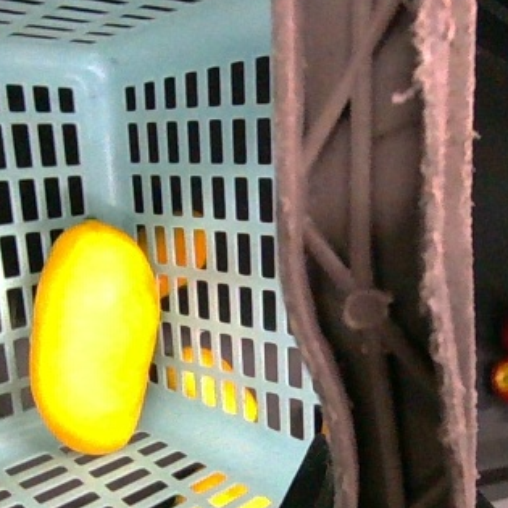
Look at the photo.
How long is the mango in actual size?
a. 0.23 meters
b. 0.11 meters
b
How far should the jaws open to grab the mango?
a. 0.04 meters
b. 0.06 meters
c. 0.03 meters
b
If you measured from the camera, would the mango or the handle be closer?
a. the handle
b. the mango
a
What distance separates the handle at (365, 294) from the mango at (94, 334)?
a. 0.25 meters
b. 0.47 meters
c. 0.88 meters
a
